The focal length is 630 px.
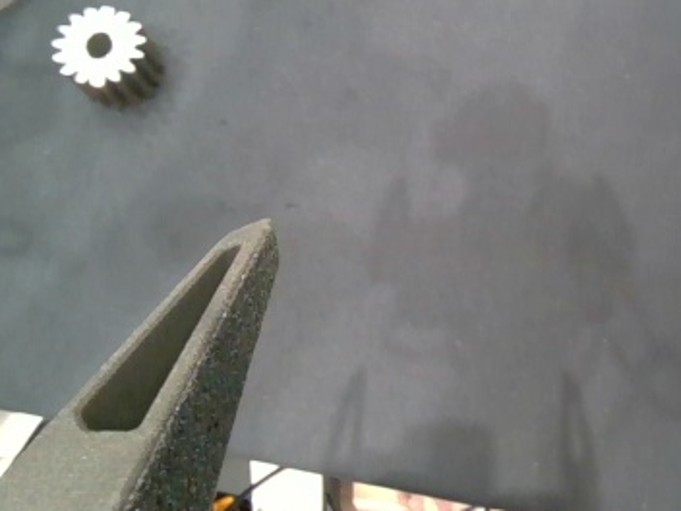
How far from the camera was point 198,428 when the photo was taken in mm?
93

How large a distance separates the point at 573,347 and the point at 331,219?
136 millimetres

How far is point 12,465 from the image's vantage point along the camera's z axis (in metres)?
0.08

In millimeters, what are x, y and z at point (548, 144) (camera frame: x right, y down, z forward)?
(109, -59, 317)

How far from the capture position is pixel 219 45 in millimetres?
351

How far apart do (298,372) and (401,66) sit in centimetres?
16.7

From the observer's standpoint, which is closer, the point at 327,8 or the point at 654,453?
the point at 654,453

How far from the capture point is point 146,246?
13.03 inches

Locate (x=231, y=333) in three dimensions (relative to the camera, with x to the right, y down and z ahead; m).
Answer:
(-0.017, 0.013, 0.107)

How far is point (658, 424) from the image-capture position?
0.916 ft

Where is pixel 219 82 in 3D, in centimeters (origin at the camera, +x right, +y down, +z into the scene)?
(-6.0, -9.0, 34.6)

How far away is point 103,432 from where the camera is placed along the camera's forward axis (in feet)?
0.27

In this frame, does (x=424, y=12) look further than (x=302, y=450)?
Yes

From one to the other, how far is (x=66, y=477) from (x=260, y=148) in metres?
0.27

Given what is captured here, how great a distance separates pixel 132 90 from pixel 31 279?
105 mm

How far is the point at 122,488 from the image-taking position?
7.5 cm

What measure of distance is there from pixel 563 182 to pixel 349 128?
115 millimetres

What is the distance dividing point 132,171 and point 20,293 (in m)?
0.08

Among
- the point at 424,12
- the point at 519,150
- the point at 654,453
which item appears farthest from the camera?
the point at 424,12

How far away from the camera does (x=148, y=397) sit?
3.70 inches

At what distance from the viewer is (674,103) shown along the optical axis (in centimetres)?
31.3

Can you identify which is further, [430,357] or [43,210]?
[43,210]

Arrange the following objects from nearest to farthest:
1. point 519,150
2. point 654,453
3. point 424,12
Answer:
point 654,453 → point 519,150 → point 424,12
